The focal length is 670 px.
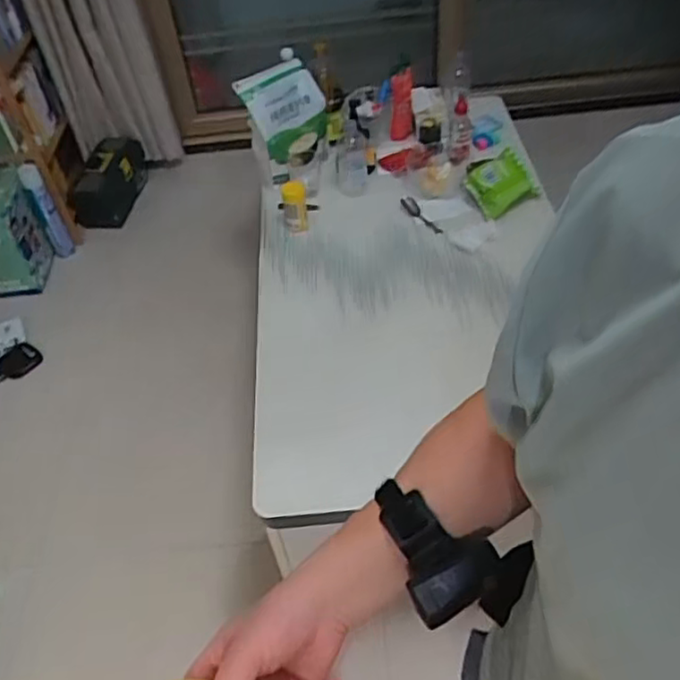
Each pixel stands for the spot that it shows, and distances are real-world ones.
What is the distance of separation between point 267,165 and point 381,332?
0.40 meters

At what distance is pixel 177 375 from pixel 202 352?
0.10 meters

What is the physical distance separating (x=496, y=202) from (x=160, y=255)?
0.94 meters

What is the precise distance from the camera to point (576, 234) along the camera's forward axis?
30.0 centimetres

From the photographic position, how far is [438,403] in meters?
1.34

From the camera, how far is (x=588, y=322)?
296mm

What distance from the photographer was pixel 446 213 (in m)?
1.38

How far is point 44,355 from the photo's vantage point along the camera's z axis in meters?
1.79

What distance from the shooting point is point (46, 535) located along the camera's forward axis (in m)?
1.72

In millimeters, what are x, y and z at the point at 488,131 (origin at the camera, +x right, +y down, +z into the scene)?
(330, -464, 1492)

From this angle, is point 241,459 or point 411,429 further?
point 241,459

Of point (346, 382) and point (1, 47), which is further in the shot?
point (1, 47)

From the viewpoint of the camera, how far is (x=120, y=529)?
1.85 meters

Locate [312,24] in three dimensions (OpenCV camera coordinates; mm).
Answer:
(-57, -656, 1393)

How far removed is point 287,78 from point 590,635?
1.13m

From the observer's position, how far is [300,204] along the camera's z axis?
1.37 m

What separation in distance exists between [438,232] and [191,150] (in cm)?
71.3

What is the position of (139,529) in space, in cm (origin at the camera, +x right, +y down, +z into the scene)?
(-56.7, 53.4, 188.9)

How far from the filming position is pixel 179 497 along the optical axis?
6.483 ft

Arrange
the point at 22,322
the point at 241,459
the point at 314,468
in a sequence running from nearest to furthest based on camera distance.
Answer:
the point at 314,468
the point at 22,322
the point at 241,459

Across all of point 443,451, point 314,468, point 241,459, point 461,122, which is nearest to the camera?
point 443,451

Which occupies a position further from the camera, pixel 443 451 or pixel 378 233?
pixel 378 233

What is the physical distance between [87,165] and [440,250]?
882 mm
